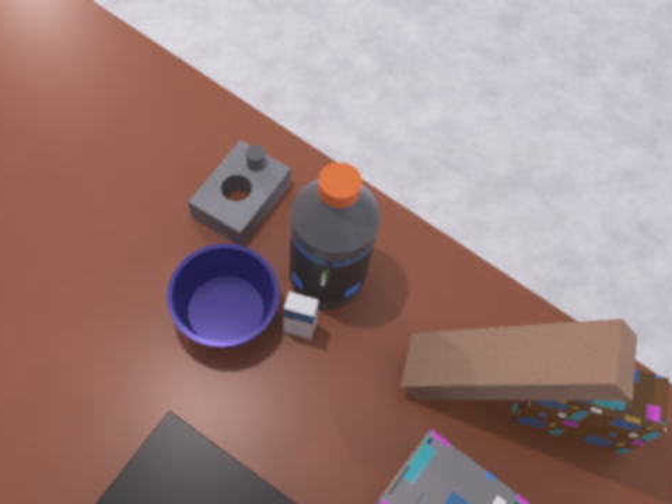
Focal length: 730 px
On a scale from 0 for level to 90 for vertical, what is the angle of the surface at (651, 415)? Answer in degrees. 0 degrees
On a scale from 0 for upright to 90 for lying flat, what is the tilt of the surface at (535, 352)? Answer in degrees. 46 degrees
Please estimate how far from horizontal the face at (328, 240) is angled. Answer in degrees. 56 degrees
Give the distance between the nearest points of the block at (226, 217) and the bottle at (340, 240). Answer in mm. 44 mm
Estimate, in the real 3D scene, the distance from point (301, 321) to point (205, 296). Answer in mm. 95 mm
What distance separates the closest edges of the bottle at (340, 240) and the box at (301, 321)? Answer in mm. 14 mm
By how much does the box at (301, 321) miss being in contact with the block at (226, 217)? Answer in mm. 78 mm
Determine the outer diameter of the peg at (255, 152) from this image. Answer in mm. 17 mm
